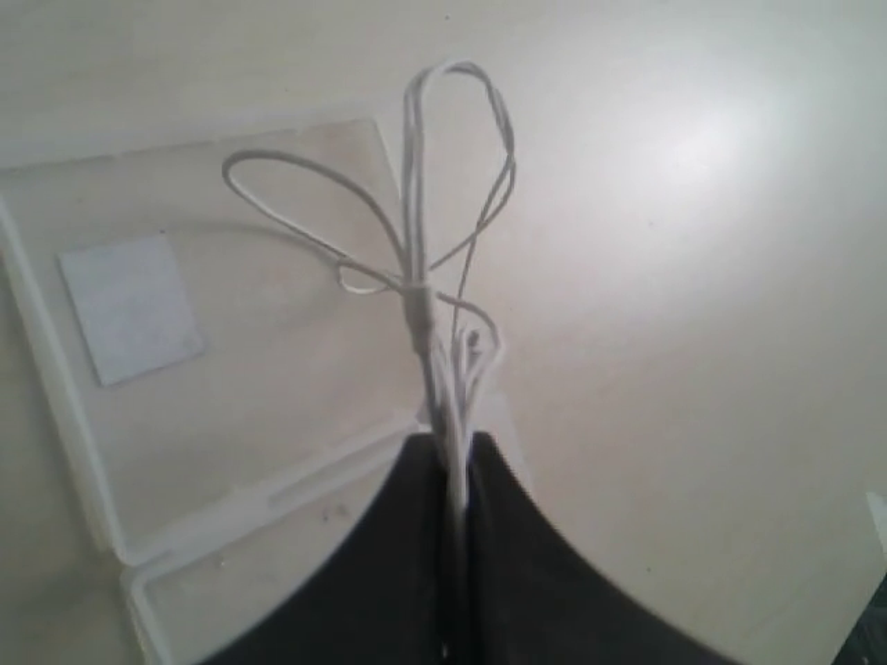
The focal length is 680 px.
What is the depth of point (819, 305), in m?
0.365
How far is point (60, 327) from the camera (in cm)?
15.4
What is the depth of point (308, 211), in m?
0.194
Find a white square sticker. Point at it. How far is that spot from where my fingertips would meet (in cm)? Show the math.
Where the fingertips would meet: at (450, 483), depth ~ 12.0 cm
White square sticker: at (130, 305), depth ~ 16.3 cm
Ahead = object depth - fingertip depth = 16.3 - 12.0 = 4.3 cm
Right of the fingertips ~ -7.5 cm
Down from the fingertips ~ -3.1 cm
Straight-line distance = sqrt(ahead**2 + right**2 + down**2) = sqrt(4.3**2 + (-7.5)**2 + (-3.1)**2) = 9.2 cm
